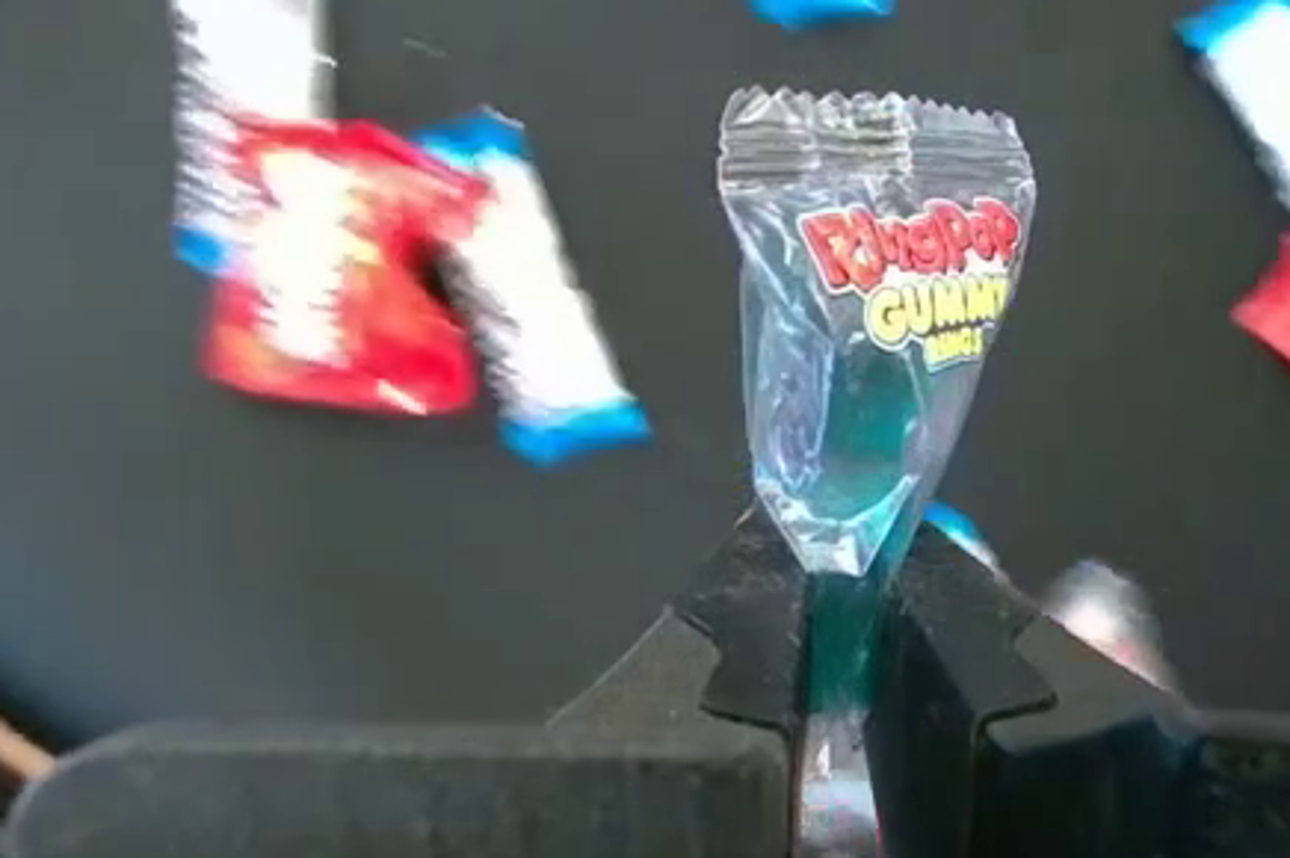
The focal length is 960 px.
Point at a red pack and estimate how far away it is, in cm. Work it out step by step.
Pixel: (335, 335)
Endpoints: (335, 403), (370, 127)
Apparent size = √((370 - 335)² + (403 - 127)²) = 278 px
True size ≈ 7.4 cm
Distance from the camera = focal length · true size / apparent size = 960 · 7.4 / 278 = 25.6 cm
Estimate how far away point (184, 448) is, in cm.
26.1
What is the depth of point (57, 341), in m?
0.253
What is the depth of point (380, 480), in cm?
27.0
